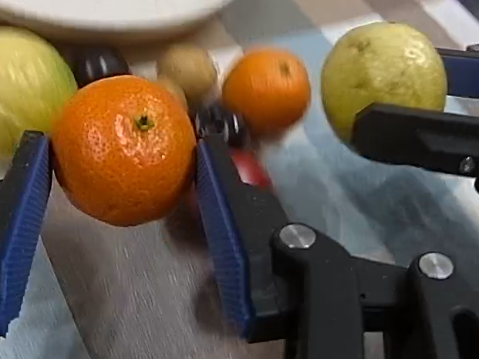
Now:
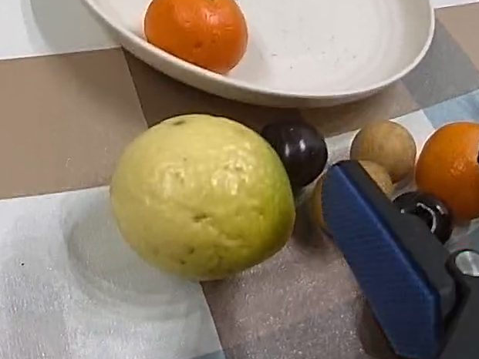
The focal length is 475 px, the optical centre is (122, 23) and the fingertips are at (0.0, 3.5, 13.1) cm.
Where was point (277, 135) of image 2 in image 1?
[81, 59]
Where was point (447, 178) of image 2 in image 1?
[249, 95]
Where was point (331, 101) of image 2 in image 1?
[142, 34]
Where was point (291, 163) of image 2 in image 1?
[89, 78]
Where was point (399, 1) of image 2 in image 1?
out of view
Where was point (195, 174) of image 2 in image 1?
out of view
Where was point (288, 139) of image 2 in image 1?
[90, 61]
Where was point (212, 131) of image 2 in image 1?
[8, 40]
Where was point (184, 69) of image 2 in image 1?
[13, 12]
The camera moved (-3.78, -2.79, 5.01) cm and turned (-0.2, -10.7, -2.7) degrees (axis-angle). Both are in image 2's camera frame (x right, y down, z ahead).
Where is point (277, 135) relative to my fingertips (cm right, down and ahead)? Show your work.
In image 1: (81, 59)
Lens distortion: too large to triangulate
Depth ≈ 17.6 cm
Right of the camera ≈ 6.1 cm
Down from the camera ≈ 4.4 cm
Offset = (right, down, depth) - fingertips = (6.1, 4.4, 17.6) - (0.0, 3.5, 13.1) = (6.1, 0.9, 4.5) cm
Between the fingers? no
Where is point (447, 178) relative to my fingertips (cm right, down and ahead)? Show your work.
In image 1: (249, 95)
Lens distortion: too large to triangulate
Depth ≈ 14.1 cm
Right of the camera ≈ 12.2 cm
Down from the camera ≈ 5.9 cm
Offset = (right, down, depth) - fingertips = (12.2, 5.9, 14.1) - (0.0, 3.5, 13.1) = (12.2, 2.4, 1.0) cm
Between the fingers? no
